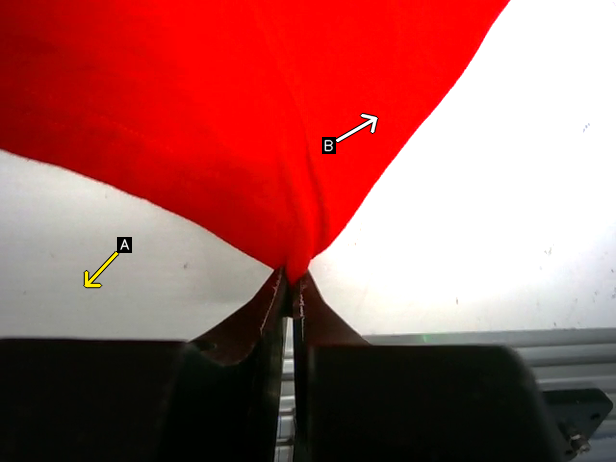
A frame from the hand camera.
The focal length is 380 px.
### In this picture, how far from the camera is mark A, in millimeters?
148 mm

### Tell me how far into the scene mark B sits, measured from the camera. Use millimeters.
125 mm

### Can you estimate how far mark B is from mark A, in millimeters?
127 mm

